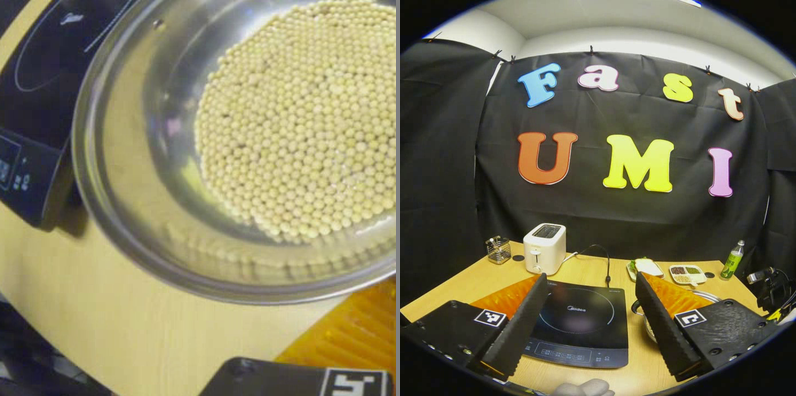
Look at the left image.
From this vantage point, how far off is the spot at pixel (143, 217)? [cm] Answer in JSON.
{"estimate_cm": 20.4}

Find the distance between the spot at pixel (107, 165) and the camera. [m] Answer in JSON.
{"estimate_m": 0.223}

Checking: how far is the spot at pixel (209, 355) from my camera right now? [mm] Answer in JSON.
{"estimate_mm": 224}

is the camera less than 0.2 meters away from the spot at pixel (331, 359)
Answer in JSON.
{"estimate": true}

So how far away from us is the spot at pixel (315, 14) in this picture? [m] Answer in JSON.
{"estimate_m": 0.211}

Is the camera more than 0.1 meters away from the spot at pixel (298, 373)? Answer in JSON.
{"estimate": false}

